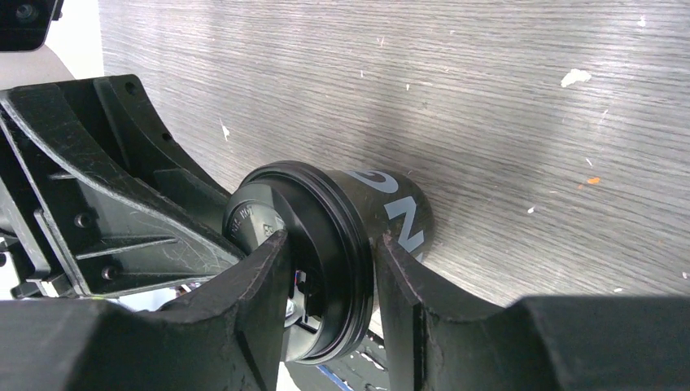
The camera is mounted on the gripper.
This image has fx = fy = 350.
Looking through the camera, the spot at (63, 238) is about 15.6 cm away.
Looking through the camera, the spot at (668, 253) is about 14.4 cm away.
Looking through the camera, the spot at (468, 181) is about 19.3 cm away.
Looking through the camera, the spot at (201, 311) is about 6.8 cm away.
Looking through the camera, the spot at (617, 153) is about 14.8 cm away.
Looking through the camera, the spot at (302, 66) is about 25.6 cm away.
